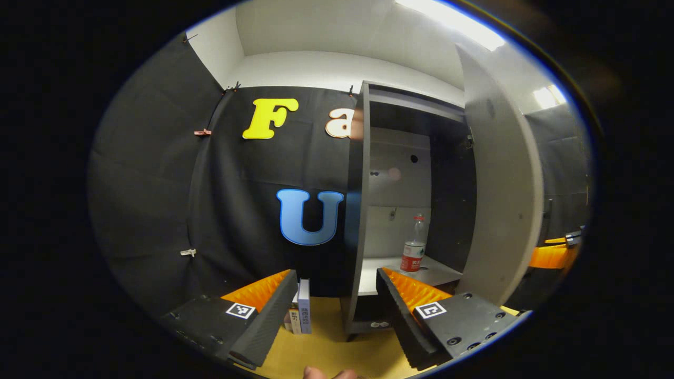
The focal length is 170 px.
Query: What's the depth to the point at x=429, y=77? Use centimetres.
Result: Roughly 93.9 cm from the viewpoint.
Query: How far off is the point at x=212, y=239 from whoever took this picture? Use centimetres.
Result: About 68.1 cm from the camera.
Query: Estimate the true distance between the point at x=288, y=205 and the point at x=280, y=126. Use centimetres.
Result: My estimate is 47.2 cm.
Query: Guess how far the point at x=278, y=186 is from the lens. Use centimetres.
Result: Looks like 76.6 cm.
